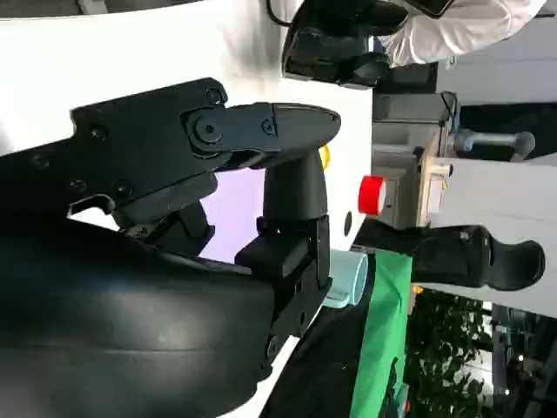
Query: Can you see whether pixel 459,336 or the plate at 236,219 is farther from the camera?
(A) the plate at 236,219
(B) pixel 459,336
Result: B
Query: please estimate depth for pixel 507,353
(A) 201 centimetres
(B) 96 centimetres
(C) 421 centimetres
Result: C
Query: whats closer to the camera pixel 171,21 or pixel 403,125
(A) pixel 403,125
(B) pixel 171,21
Result: B
